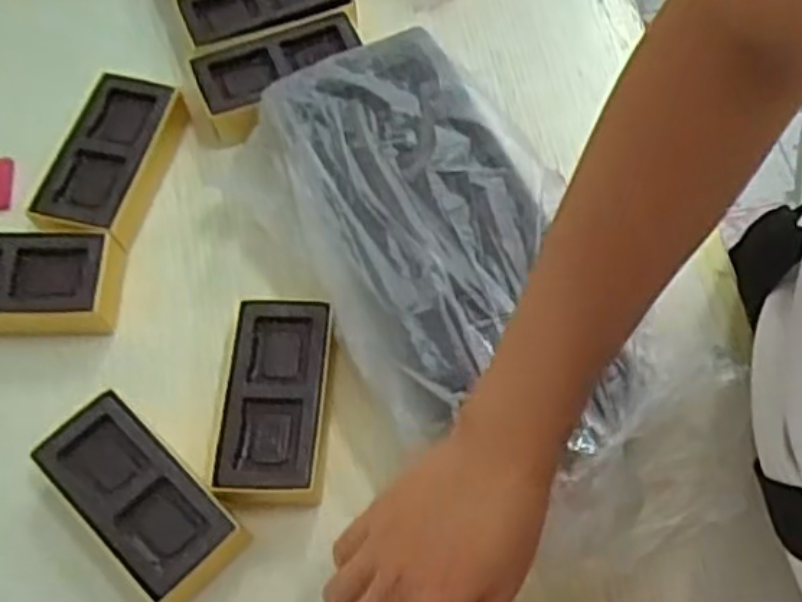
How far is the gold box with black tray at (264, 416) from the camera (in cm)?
49.4
